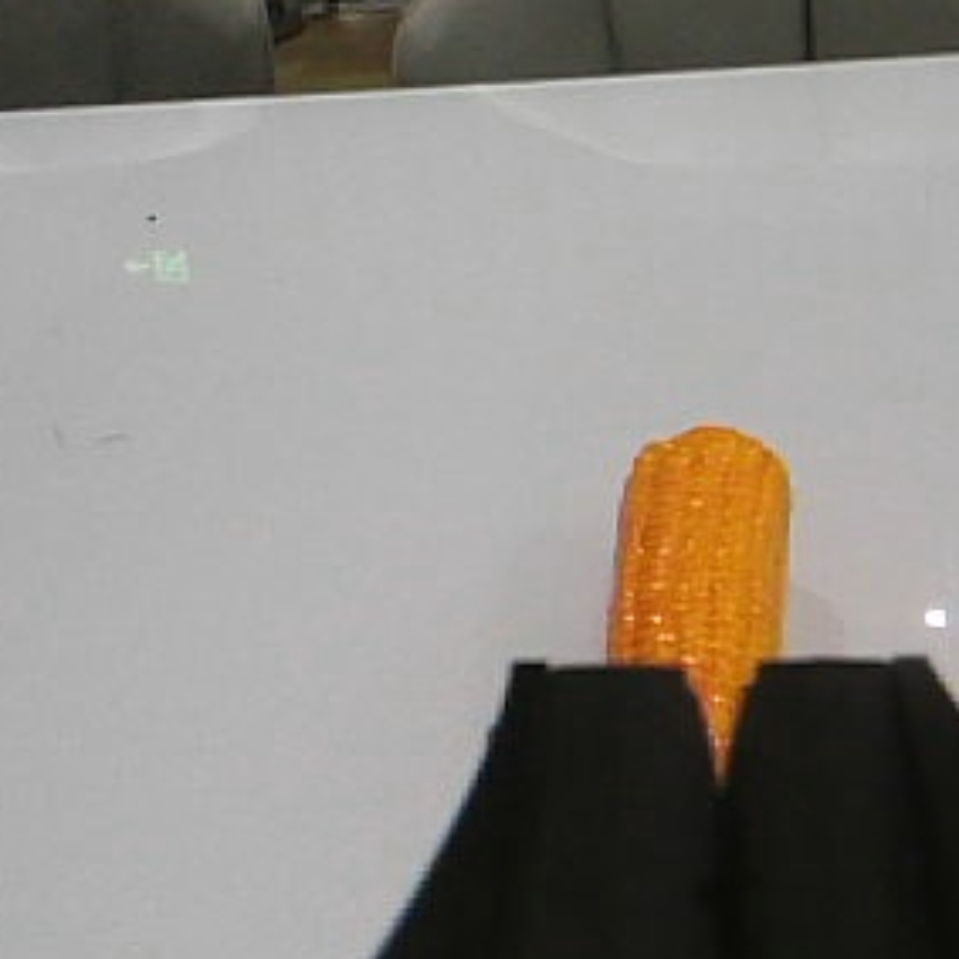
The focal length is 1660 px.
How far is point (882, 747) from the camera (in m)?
0.110
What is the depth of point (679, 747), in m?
0.109
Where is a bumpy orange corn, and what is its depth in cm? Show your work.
Location: (703, 526)
Endpoints: (616, 588), (784, 605)
Span in pixels = √((784 - 616)² + (605 - 588)²) = 169 px
Actual span ≈ 4.0 cm
Depth = focal length × actual span / span in pixels = 1660 × 4.0 / 169 = 39.3 cm
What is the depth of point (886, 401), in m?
0.546
